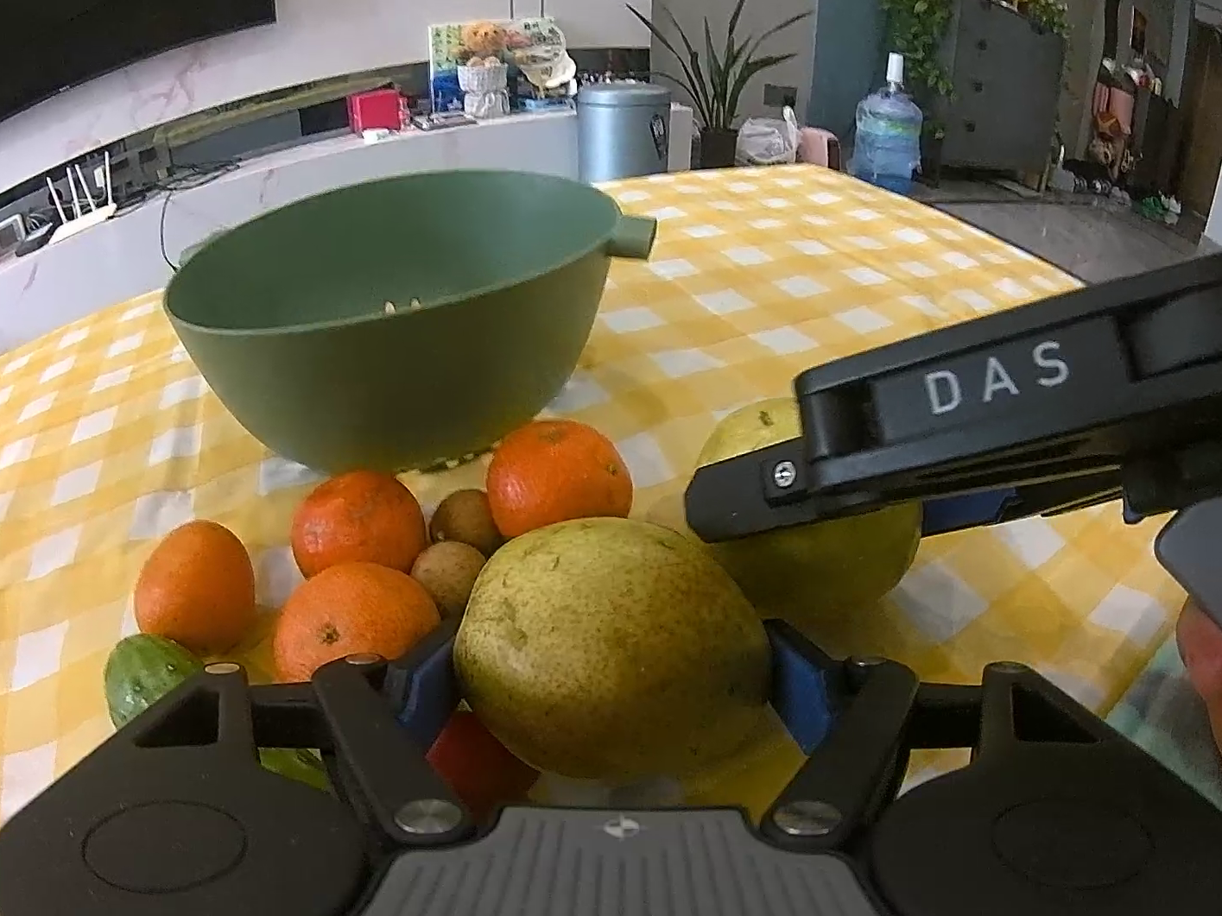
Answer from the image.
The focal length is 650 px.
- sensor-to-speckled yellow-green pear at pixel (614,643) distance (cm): 11.2
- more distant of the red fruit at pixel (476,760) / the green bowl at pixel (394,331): green bowl
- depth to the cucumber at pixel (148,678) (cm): 12.5
